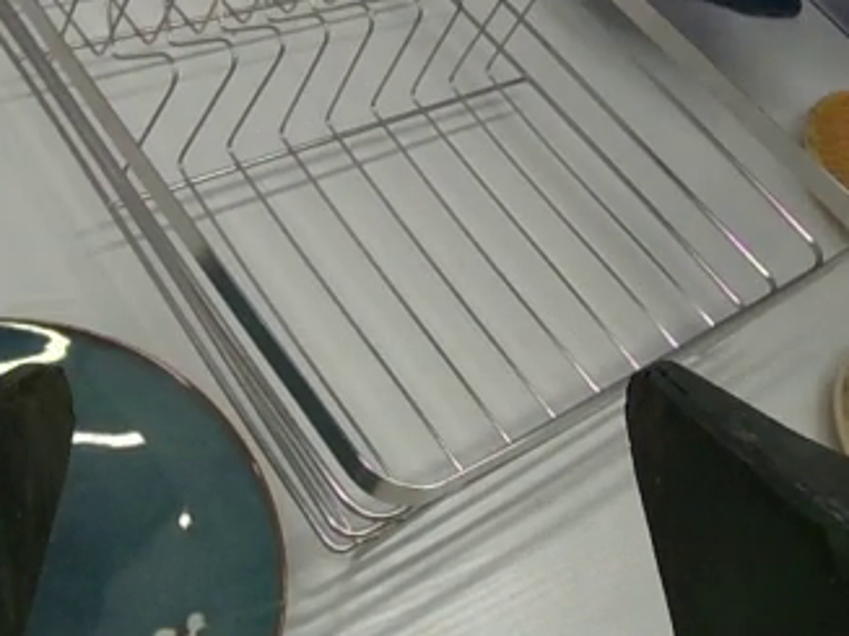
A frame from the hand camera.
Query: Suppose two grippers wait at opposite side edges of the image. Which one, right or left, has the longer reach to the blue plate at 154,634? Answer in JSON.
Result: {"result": "right"}
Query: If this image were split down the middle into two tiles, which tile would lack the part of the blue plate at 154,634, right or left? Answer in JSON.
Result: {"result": "right"}
